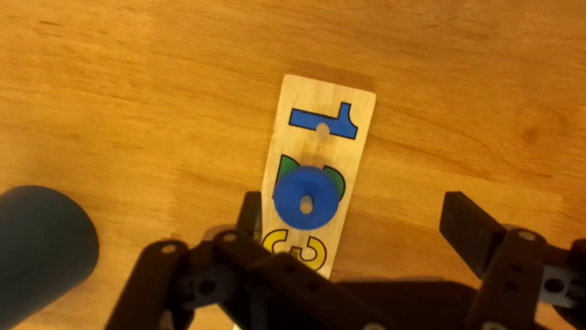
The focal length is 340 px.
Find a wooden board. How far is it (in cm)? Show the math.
Location: (314, 100)
Edges: (266, 166), (353, 185)
Apparent size = sqrt((353 - 266)**2 + (185 - 166)**2) = 89 px
Actual size ~ 5.6 cm
Distance = focal length * actual size / apparent size = 340 * 5.6 / 89 = 21.4 cm
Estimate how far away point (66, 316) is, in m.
0.250
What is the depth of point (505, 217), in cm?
21.8
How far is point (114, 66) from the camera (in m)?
0.206
